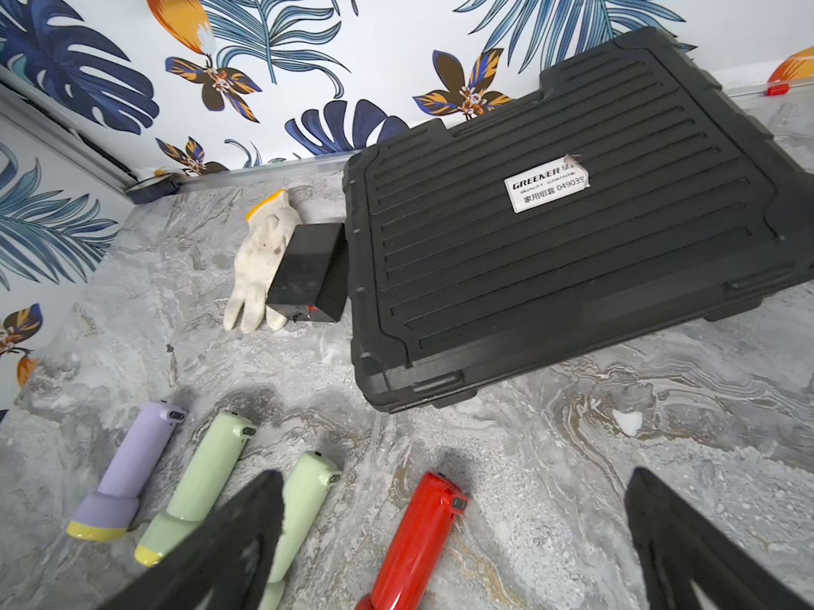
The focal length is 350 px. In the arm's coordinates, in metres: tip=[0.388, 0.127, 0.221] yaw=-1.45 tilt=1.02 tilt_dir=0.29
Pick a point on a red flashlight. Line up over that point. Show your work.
Red flashlight: at (439, 502)
Spot straight below the gripper: (528, 505)
Gap right in the picture ≈ -0.062 m
Gap up in the picture ≈ 0.001 m
Picture right, in the arm's axes = (cos(yaw), sin(yaw)) = (cos(-1.45), sin(-1.45)) = (0.121, -0.993)
Picture up, in the arm's axes = (-sin(yaw), cos(yaw)) = (0.993, 0.121)
Move = gap right · picture right + gap up · picture up = -0.062 · (0.121, -0.993) + 0.001 · (0.993, 0.121) = (-0.007, 0.062) m
Target = tip + move = (0.388, 0.127) + (-0.007, 0.062) = (0.381, 0.189) m
Length of the move = √((-0.007)² + 0.062²) = 0.062 m
Lined up to begin with (within 0.02 m)? 0.062 ≥ 0.02, so no
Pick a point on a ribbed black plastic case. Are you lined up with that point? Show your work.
Ribbed black plastic case: at (488, 292)
Spot straight below the gripper: (528, 505)
Gap right in the picture ≈ -0.011 m
Gap up in the picture ≈ 0.133 m
Picture right, in the arm's axes = (cos(yaw), sin(yaw)) = (cos(-1.45), sin(-1.45)) = (0.121, -0.993)
Picture up, in the arm's axes = (-sin(yaw), cos(yaw)) = (0.993, 0.121)
Move = gap right · picture right + gap up · picture up = -0.011 · (0.121, -0.993) + 0.133 · (0.993, 0.121) = (0.131, 0.027) m
Target = tip + move = (0.388, 0.127) + (0.131, 0.027) = (0.519, 0.154) m
Length of the move = √(0.131² + 0.027²) = 0.134 m
Lined up (within 0.02 m)? 0.134 ≥ 0.02, so no
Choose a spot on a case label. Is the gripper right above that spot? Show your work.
Case label: at (558, 179)
Spot straight below the gripper: (528, 505)
Gap right in the picture ≈ 0.054 m
Gap up in the picture ≈ 0.226 m
Picture right, in the arm's axes = (cos(yaw), sin(yaw)) = (cos(-1.45), sin(-1.45)) = (0.121, -0.993)
Picture up, in the arm's axes = (-sin(yaw), cos(yaw)) = (0.993, 0.121)
Move = gap right · picture right + gap up · picture up = 0.054 · (0.121, -0.993) + 0.226 · (0.993, 0.121) = (0.231, -0.026) m
Target = tip + move = (0.388, 0.127) + (0.231, -0.026) = (0.619, 0.101) m
Length of the move = √(0.231² + (-0.026)²) = 0.232 m
Lined up (within 0.02 m)? 0.232 ≥ 0.02, so no
